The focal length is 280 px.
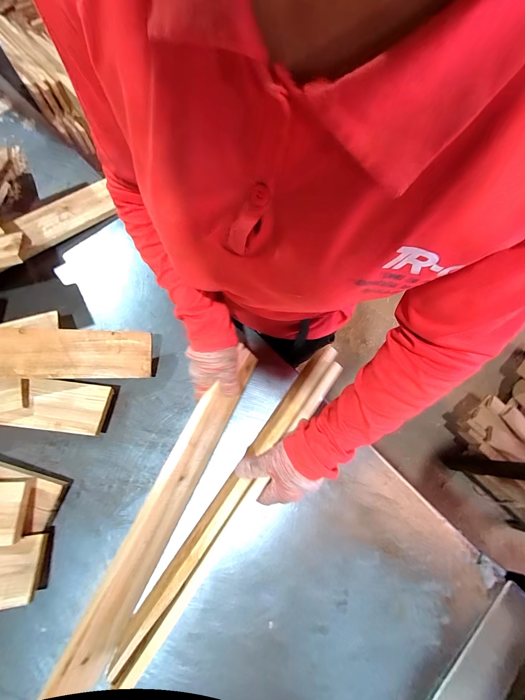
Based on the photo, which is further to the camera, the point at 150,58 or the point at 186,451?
the point at 186,451

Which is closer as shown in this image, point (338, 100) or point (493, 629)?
point (338, 100)

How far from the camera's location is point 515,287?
0.713 ft

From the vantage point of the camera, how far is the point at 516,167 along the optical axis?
14.0cm

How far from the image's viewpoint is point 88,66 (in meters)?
0.193

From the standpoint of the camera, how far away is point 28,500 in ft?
1.333

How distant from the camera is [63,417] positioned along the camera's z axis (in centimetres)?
44.9

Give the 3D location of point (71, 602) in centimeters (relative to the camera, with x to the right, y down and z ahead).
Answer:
(-27.3, 36.1, 40.1)

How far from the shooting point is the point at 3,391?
43.4 cm

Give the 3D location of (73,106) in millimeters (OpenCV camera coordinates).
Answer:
(-612, -787, 909)

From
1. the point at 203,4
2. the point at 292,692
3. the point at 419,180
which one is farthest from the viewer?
the point at 292,692

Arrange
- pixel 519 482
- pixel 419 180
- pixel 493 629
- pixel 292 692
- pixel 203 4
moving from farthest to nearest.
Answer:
pixel 519 482, pixel 493 629, pixel 292 692, pixel 419 180, pixel 203 4

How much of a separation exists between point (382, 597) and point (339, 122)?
56.8 cm

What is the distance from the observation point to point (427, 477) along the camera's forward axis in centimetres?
116.7

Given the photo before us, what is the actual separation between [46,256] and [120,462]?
1.429 ft

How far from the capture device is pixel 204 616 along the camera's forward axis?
1.299 feet

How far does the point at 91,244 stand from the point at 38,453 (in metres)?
0.412

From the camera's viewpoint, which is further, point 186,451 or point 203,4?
point 186,451

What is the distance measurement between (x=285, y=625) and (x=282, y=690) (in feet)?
0.232

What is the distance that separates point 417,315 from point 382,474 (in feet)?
1.023

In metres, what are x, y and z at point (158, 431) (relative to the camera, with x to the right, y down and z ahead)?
(-0.177, 0.140, 0.481)

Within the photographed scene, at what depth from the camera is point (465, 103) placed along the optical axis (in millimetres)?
129

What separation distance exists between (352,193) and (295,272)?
62 mm
